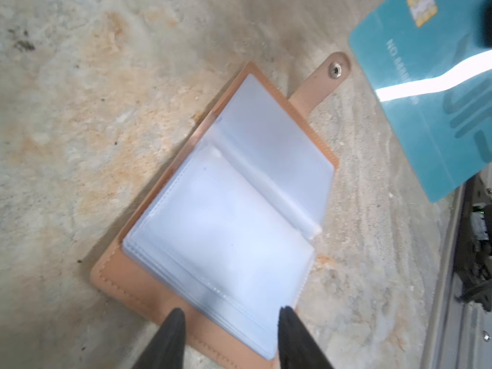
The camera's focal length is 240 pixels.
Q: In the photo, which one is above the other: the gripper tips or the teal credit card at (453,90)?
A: the teal credit card at (453,90)
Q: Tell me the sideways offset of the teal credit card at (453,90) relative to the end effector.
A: right 0.097 metres
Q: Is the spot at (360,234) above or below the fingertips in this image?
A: above
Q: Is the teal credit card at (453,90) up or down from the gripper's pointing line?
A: up
